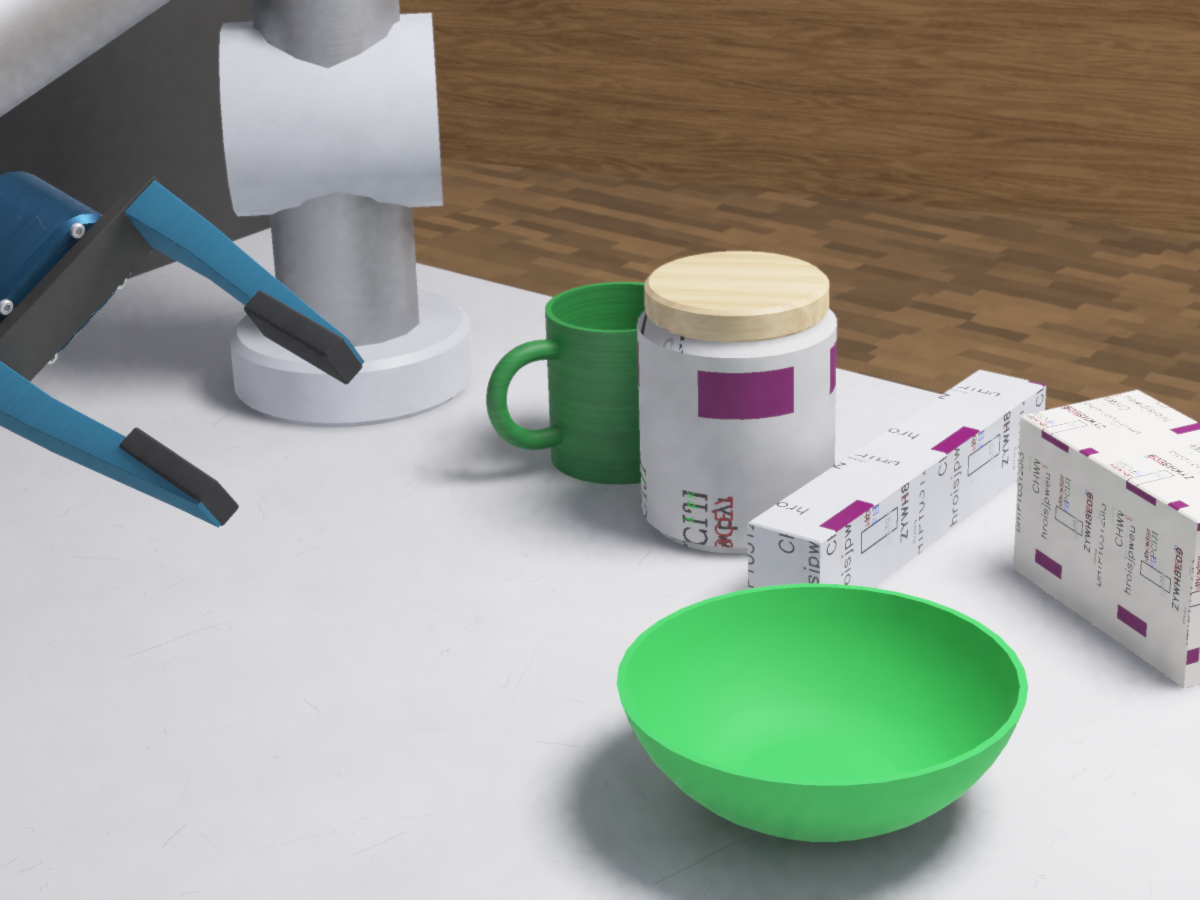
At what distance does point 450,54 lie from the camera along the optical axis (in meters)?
3.84

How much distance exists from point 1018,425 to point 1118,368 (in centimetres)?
193.8

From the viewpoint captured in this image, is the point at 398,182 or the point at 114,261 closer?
the point at 114,261

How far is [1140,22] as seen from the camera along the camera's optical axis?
3.36 m

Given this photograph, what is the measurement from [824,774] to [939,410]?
270 millimetres

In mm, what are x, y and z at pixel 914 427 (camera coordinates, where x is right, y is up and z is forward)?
(144, 10, 1058)

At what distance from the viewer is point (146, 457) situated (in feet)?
2.26

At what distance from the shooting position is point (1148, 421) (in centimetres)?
97.4

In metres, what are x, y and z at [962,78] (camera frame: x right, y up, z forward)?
(0.551, 0.565, 3.504)

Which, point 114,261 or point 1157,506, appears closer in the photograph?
point 114,261

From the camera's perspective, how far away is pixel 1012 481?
1.09 metres

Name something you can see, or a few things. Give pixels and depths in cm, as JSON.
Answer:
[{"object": "box", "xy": [1116, 522], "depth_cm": 93.4}, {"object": "bowl", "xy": [822, 706], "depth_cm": 89.2}]

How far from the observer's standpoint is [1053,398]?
287.9 centimetres

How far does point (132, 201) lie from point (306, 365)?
16.69 inches

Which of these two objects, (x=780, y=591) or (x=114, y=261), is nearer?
(x=114, y=261)

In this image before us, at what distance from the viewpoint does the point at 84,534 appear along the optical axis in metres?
1.08

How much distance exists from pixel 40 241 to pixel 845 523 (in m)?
0.38

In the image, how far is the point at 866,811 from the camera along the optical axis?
77.9 centimetres
